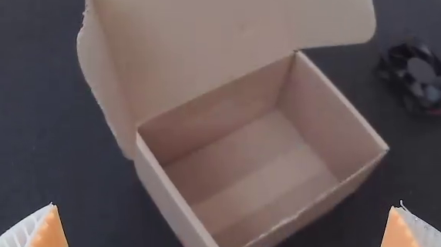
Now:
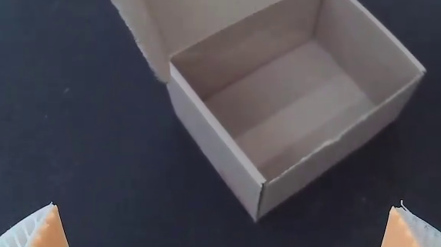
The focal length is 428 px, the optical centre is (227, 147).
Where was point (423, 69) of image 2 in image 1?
[386, 147]
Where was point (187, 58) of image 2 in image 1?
[153, 127]
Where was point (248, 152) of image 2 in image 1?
[207, 220]
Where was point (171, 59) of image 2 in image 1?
[138, 128]
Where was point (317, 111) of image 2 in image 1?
[276, 182]
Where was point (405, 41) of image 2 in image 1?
[370, 111]
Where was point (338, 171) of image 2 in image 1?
[293, 241]
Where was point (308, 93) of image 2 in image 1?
[269, 163]
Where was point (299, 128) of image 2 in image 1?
[258, 198]
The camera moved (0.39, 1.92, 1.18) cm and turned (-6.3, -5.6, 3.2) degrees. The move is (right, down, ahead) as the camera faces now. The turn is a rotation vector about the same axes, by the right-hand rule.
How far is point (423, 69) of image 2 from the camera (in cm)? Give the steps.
In image 1: (386, 147)
Lens distortion: too large to triangulate
Depth ≈ 31.4 cm
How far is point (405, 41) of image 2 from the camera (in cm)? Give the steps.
In image 1: (370, 111)
Lens distortion: too large to triangulate
Depth ≈ 43.9 cm
